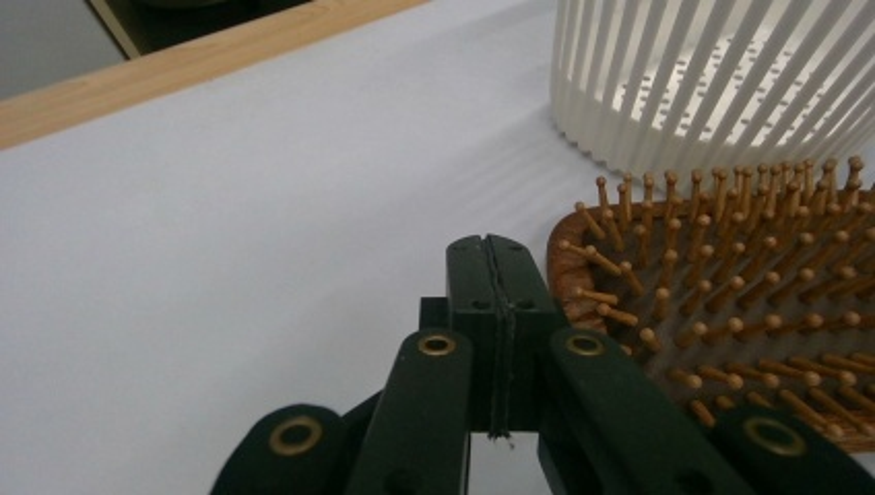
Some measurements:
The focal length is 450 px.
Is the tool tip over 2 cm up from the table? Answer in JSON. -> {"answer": true}
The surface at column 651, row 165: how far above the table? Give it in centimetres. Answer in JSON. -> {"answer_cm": 1.5}
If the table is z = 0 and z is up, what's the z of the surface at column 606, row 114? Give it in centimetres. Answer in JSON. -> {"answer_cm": 2.9}
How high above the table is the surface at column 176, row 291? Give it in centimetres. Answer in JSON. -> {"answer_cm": 0.0}
